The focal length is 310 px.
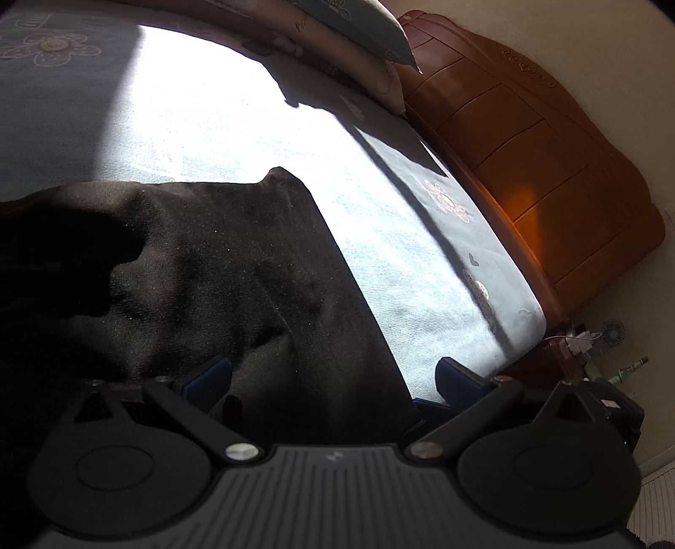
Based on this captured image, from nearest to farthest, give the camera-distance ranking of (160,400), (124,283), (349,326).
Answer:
(160,400) → (124,283) → (349,326)

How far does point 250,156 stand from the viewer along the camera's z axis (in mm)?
336

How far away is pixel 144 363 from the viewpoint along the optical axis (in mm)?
127

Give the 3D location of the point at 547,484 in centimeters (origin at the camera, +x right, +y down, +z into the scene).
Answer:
(4.0, 3.8, 4.0)

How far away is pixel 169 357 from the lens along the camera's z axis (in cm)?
13.8

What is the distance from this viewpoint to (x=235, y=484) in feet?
0.155

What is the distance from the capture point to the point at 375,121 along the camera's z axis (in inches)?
33.40

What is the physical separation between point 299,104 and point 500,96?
98.9 cm

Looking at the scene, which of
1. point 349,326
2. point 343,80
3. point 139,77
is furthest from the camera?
point 343,80

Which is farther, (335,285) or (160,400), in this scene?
(335,285)

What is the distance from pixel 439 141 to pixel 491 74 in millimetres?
446

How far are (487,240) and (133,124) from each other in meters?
0.872

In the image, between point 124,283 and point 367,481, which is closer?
point 367,481

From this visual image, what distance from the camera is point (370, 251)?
38.0 cm

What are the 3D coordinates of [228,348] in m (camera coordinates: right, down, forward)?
(-0.059, 0.035, 0.163)

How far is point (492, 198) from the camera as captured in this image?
3.327 feet

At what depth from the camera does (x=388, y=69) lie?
1038 millimetres

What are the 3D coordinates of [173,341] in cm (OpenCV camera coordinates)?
(-8.3, 2.9, 14.4)

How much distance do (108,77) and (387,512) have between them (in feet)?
1.536

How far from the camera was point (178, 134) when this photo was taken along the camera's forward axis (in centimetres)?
27.7

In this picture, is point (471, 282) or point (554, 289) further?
point (554, 289)

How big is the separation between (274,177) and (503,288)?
0.600m

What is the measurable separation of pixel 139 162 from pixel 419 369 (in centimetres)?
34.4
